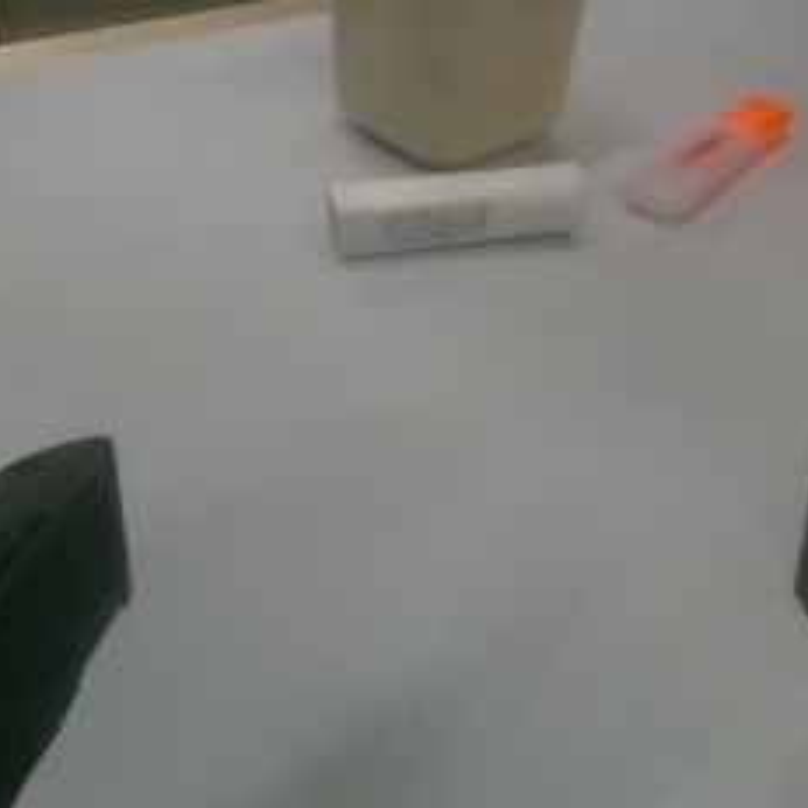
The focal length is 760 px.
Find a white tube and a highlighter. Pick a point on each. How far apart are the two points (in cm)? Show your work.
White tube: pixel (410, 215), depth ~ 25.5 cm
Highlighter: pixel (673, 183), depth ~ 28.8 cm
Gap in the image plane ~ 10.3 cm
Depth gap = 28.8 - 25.5 = 3.3 cm
Straight-line distance = sqrt(gap in the image plane**2 + depth gap**2) = sqrt(10.3**2 + 3.3**2) = 10.8 cm
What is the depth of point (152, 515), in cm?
18.2
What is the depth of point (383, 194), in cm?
25.5
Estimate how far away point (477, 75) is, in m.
0.280
